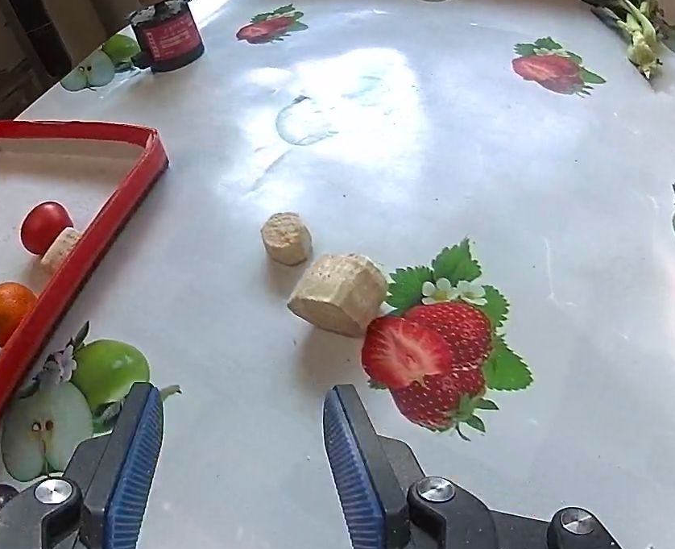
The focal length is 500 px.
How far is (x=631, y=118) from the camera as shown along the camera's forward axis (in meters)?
0.294

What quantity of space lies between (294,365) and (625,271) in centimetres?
17.2

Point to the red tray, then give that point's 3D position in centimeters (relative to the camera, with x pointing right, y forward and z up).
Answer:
[98, 239], at (-13.5, 25.8, 2.0)

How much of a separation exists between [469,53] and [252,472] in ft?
1.119

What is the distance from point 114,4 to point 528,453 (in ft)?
7.548

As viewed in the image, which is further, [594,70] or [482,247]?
[594,70]

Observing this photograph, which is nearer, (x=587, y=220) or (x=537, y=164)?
(x=587, y=220)

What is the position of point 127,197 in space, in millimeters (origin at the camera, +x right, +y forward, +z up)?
(-125, 278, 47)

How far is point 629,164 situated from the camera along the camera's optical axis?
10.53 inches

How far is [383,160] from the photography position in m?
0.294

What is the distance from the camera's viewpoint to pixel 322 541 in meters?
0.167

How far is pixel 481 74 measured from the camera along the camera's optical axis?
13.45 inches

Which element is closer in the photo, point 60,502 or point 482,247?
point 60,502

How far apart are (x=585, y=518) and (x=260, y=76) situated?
38.8 cm

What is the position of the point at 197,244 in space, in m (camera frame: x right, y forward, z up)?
(-0.078, 0.271, 0.017)

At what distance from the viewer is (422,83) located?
1.126 feet

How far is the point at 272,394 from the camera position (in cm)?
20.9

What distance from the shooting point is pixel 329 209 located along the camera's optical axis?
27.4 cm

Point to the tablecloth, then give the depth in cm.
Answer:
(428, 166), 28.5 cm
